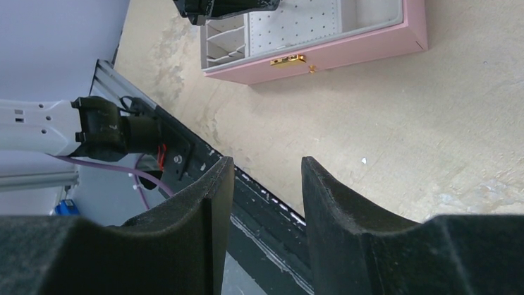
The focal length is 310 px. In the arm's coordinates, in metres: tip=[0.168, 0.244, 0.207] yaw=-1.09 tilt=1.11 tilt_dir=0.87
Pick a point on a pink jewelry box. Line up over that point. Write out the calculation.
Pink jewelry box: pixel (348, 20)
Going straight down, the gripper lands at: (391, 157)
Error right in the picture ≈ -0.011 m
Error up in the picture ≈ 0.121 m
Picture right, in the arm's axes = (cos(yaw), sin(yaw)) = (cos(-1.09), sin(-1.09)) = (0.462, -0.887)
Picture up, in the arm's axes = (-sin(yaw), cos(yaw)) = (0.887, 0.462)
Move = error right · picture right + error up · picture up = -0.011 · (0.462, -0.887) + 0.121 · (0.887, 0.462) = (0.102, 0.066) m
Goal = tip + move = (0.168, 0.244) + (0.102, 0.066) = (0.270, 0.310) m
Distance to move = √(0.102² + 0.066²) = 0.121 m
Lined up before moving (within 0.02 m)? 0.121 ≥ 0.02, so no
